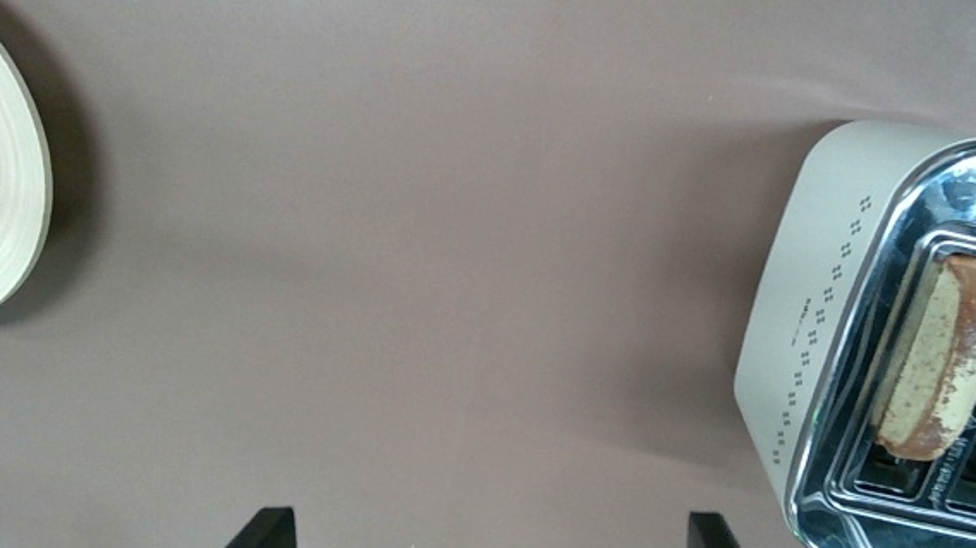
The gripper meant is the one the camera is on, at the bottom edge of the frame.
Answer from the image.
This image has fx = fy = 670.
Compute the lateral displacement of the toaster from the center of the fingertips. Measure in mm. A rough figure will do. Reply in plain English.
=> The side-to-side move that centers the gripper on the toaster is 167 mm to the right.
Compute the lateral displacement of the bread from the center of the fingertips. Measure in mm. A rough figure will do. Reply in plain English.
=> The side-to-side move that centers the gripper on the bread is 198 mm to the right.
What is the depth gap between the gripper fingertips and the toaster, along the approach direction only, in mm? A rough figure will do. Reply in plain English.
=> Measured along the approach axis, the fingertips are short of the toaster by 212 mm.
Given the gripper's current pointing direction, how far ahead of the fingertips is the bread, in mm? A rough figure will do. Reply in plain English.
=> For the fingertips to be even with the bread, the arm must advance 149 mm.
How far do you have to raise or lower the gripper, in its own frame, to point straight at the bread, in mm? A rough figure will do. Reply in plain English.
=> In end-effector coordinates, the vertical delta from the gripper's pointing axis to the bread is 7 mm up.
